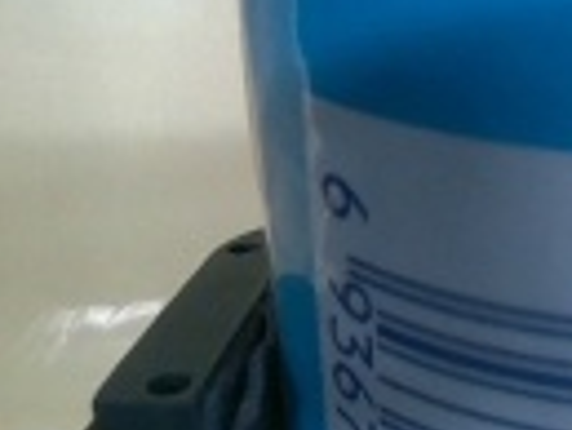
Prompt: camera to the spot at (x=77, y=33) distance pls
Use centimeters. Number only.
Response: 27.8

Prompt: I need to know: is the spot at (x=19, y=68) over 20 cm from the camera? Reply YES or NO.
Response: YES.

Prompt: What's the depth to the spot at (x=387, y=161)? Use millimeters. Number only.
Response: 57

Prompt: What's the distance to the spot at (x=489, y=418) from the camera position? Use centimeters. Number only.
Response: 5.9

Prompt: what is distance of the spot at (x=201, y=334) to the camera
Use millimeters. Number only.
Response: 80

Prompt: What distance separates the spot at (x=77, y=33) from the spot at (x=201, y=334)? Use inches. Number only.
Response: 8.3

